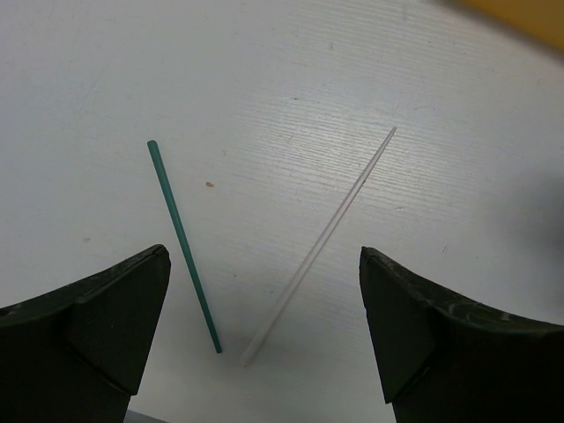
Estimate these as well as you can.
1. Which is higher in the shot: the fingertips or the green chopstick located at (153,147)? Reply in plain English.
In the shot, the green chopstick located at (153,147) appears higher than the fingertips.
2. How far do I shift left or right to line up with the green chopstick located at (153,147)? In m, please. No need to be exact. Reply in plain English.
In the left-right direction, the green chopstick located at (153,147) is displaced from the claw by 0.10 metres to the left.
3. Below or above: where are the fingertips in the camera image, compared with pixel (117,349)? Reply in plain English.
The fingertips appear above pixel (117,349) in the camera image.
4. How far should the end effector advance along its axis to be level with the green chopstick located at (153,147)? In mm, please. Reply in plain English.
Moving straight along its axis, the tool tip reaches the level of the green chopstick located at (153,147) after 150 millimetres.
